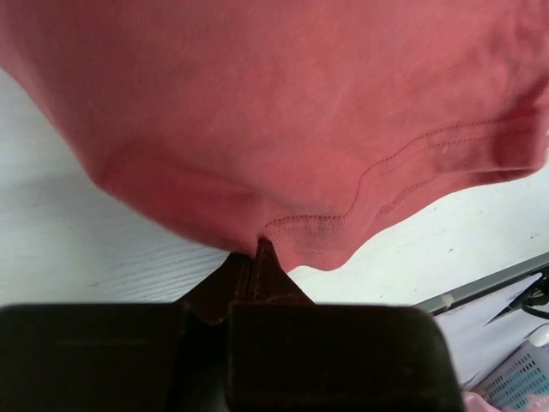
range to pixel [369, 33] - 0.105 m
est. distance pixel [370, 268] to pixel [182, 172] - 0.142 m
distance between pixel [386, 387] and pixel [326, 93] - 0.101 m
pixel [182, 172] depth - 0.113 m
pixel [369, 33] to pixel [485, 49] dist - 0.056 m
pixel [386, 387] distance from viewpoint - 0.030 m
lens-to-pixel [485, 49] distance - 0.127 m
